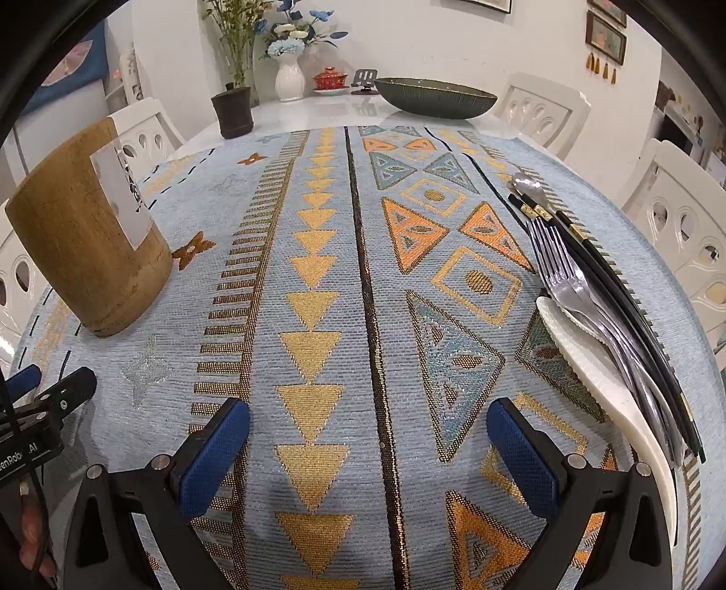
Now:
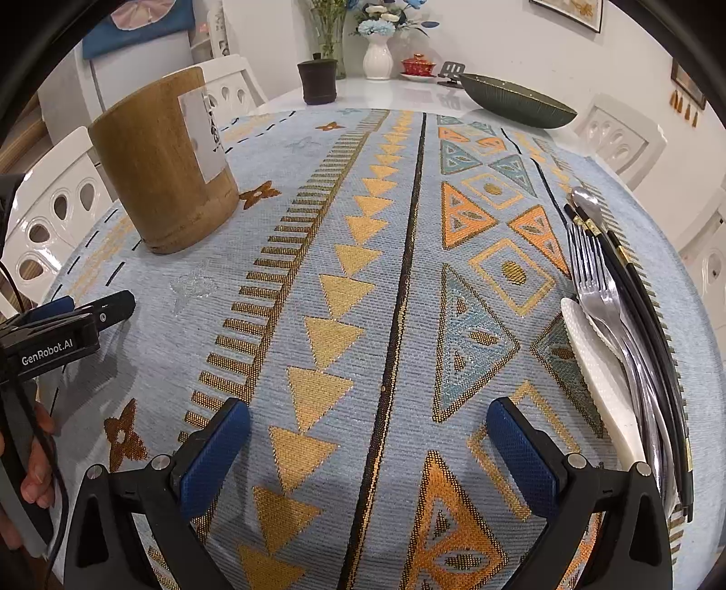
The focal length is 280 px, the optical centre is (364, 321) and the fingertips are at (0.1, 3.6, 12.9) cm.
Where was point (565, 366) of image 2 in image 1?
[553, 365]
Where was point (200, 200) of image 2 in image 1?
[132, 271]
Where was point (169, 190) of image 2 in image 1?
[96, 266]
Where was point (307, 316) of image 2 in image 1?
[279, 386]
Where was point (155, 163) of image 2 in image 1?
[76, 238]
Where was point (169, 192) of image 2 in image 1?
[97, 268]
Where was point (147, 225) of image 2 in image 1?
[82, 308]
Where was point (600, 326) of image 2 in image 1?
[576, 315]
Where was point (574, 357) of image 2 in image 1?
[559, 353]
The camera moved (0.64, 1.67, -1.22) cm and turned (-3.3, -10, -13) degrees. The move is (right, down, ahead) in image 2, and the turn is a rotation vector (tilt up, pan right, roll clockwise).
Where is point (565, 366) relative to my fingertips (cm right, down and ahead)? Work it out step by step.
In image 1: (553, 365)
Lens distortion: too large to triangulate
Depth by eye ≈ 11.6 cm
Right of the camera ≈ 10.4 cm
Down from the camera ≈ 2.3 cm
Offset = (right, down, depth) - fingertips = (10.4, 2.3, 11.6) - (0.1, 3.6, 12.9) = (10.3, -1.3, -1.3) cm
Would the fingertips close on that exact spot? no
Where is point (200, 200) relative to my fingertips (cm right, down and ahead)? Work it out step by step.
In image 1: (132, 271)
Lens distortion: too large to triangulate
Depth by eye ≈ 15.7 cm
Right of the camera ≈ -11.4 cm
Down from the camera ≈ -8.4 cm
Offset = (right, down, depth) - fingertips = (-11.4, -8.4, 15.7) - (0.1, 3.6, 12.9) = (-11.5, -12.0, 2.8) cm
Would the fingertips close on that exact spot? no
